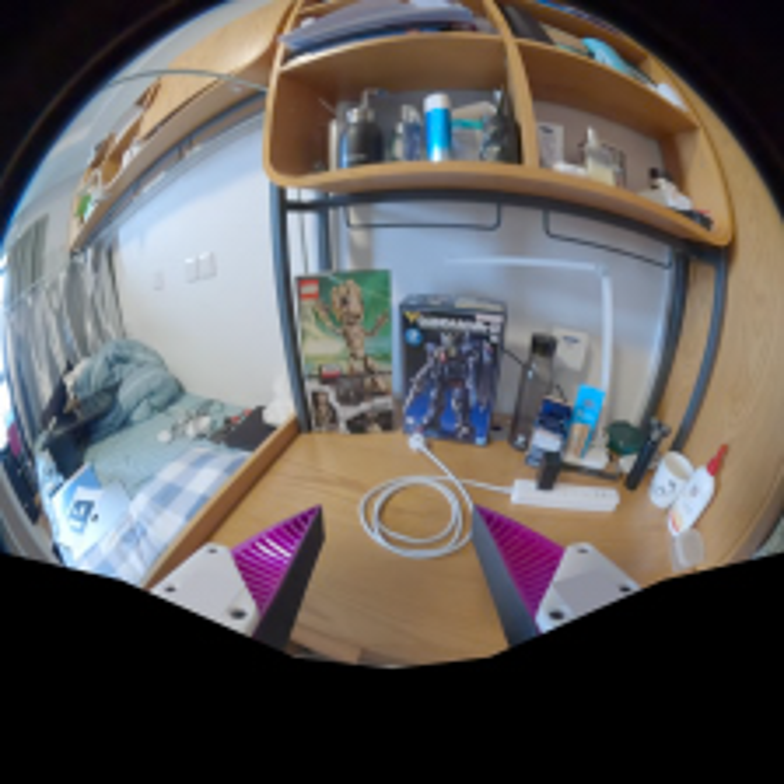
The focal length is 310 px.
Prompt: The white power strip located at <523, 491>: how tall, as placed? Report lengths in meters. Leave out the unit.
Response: 0.028

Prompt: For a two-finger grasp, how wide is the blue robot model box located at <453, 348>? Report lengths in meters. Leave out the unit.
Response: 0.183

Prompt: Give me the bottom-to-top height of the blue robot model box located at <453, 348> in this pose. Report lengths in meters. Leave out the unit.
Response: 0.304

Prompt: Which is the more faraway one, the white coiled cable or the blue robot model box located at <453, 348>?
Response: blue robot model box

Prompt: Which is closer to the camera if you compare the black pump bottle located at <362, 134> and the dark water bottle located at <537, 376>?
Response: black pump bottle

